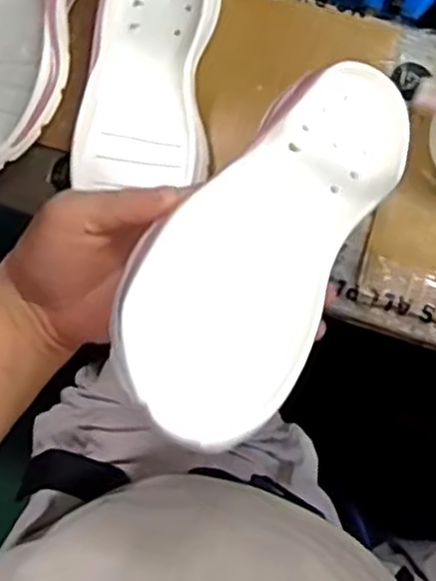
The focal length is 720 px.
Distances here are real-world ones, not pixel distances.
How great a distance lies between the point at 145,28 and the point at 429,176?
24.4 centimetres

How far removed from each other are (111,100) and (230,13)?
11.6 cm

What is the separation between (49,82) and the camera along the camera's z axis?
513 mm

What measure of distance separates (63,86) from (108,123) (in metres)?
0.041

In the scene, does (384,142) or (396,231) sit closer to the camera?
(384,142)

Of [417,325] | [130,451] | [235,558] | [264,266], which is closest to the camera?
[264,266]

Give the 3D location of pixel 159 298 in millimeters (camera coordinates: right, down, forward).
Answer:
(-26, 3, 339)

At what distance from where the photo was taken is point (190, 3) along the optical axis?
1.763ft

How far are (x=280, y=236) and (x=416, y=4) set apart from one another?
1.059 feet

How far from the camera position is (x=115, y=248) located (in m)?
0.388

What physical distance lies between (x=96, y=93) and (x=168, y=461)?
28.4 centimetres

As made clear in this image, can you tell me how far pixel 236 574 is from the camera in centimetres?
41.3

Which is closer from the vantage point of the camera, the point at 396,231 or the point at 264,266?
the point at 264,266

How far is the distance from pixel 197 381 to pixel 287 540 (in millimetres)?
170

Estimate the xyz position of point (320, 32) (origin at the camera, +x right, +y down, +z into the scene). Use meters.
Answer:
(0.080, -0.201, 0.541)

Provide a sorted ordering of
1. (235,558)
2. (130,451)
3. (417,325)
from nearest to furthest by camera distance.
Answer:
(235,558), (417,325), (130,451)

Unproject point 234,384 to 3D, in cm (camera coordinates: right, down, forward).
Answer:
(0.9, 4.3, 34.2)

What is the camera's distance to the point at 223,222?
1.210ft

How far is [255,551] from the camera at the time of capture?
435 mm

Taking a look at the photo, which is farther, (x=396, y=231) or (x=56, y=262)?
(x=396, y=231)

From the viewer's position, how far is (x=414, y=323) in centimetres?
52.0

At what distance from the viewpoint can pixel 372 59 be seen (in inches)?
21.18

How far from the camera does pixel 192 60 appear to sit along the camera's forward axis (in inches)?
20.88
